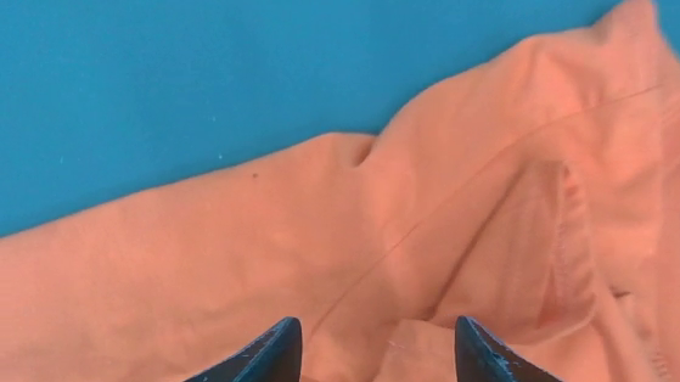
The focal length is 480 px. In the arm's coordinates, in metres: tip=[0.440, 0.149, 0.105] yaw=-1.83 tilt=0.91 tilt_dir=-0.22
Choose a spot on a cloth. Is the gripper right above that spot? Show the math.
Cloth: pixel (517, 200)
Going straight down, the gripper lands at: (386, 310)
Offset right in the image ≈ 0.060 m
Offset up in the image ≈ 0.052 m
Image right, in the arm's axes = (cos(yaw), sin(yaw)) = (cos(-1.83), sin(-1.83)) = (-0.256, -0.967)
Image up, in the arm's axes = (-sin(yaw), cos(yaw)) = (0.967, -0.256)
Move = offset right * image right + offset up * image up = 0.060 * (-0.256, -0.967) + 0.052 * (0.967, -0.256) = (0.035, -0.071) m
Target = tip + move = (0.440, 0.149) + (0.035, -0.071) = (0.475, 0.078) m
Length of the move = sqrt(0.035^2 + (-0.071)^2) = 0.079 m
Lined up (within 0.02 m)? 0.079 >= 0.02, so no
